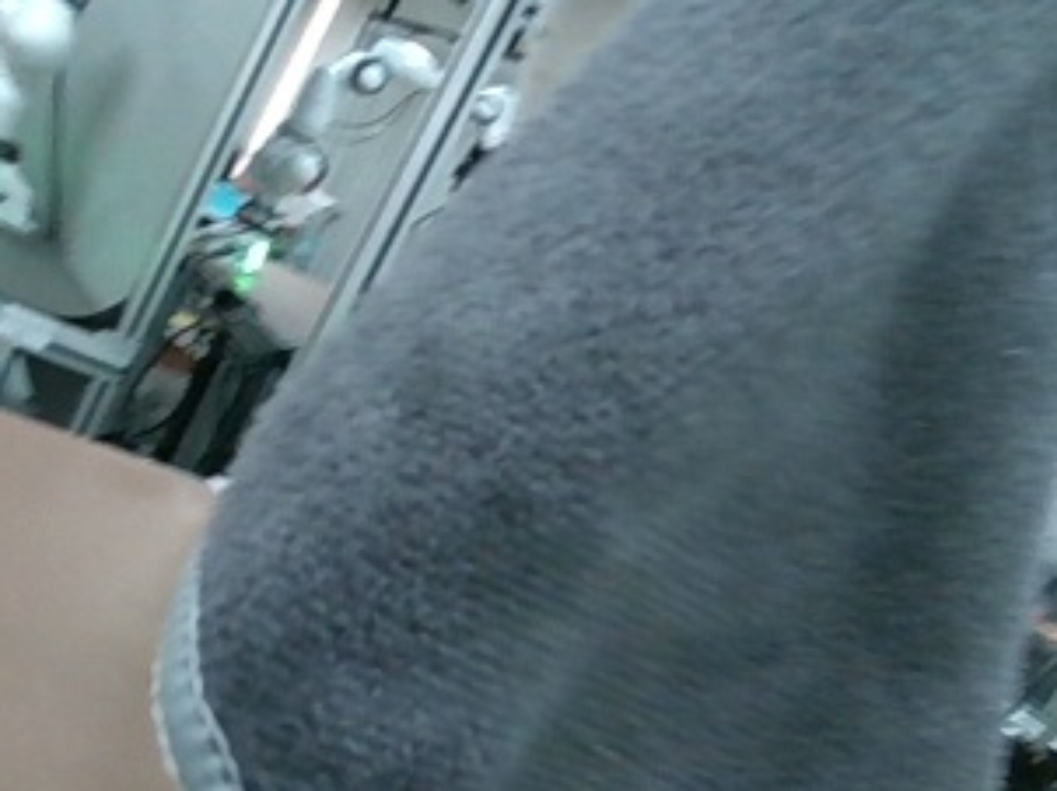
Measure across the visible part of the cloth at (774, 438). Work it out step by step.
True size ≈ 8.7 cm
Endpoints: (330, 335), (1053, 503)
Size in the image = √((1053 - 330)² + (503 - 335)²) = 742 px
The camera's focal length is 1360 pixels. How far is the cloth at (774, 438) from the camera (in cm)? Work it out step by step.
Depth = focal length · true size / size in the image = 1360 · 8.7 / 742 = 15.9 cm
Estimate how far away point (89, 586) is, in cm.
113.5
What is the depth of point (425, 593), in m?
0.138
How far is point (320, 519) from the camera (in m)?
0.138
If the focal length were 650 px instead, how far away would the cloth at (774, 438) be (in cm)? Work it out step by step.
Depth = focal length · true size / size in the image = 650 · 8.7 / 742 = 7.6 cm
